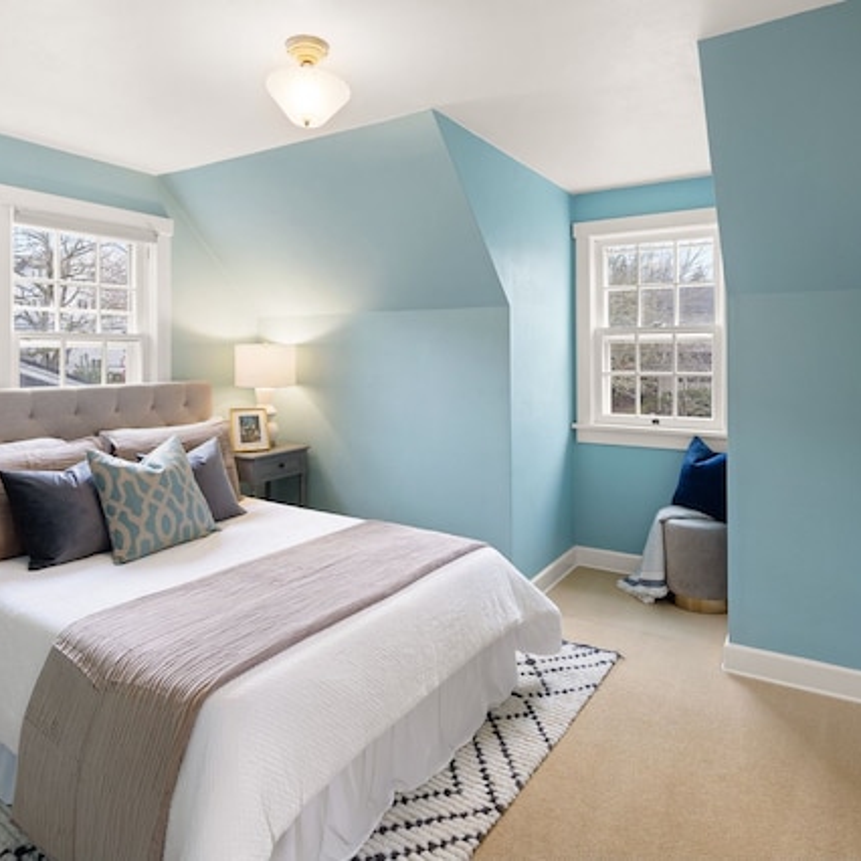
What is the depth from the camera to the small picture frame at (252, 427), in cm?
419.9
